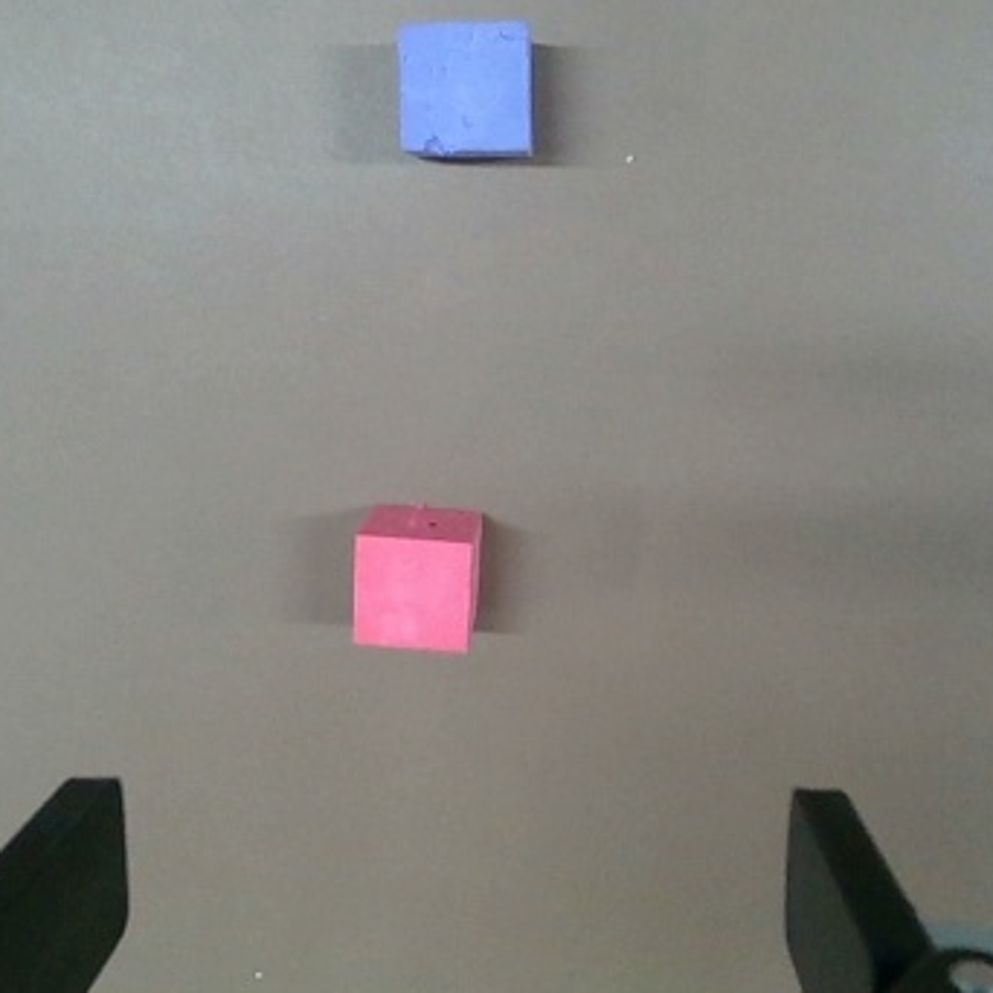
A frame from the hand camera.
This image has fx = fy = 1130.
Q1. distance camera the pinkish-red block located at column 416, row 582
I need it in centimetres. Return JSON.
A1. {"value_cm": 57.4}

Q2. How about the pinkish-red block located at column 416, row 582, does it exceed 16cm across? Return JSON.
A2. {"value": false}

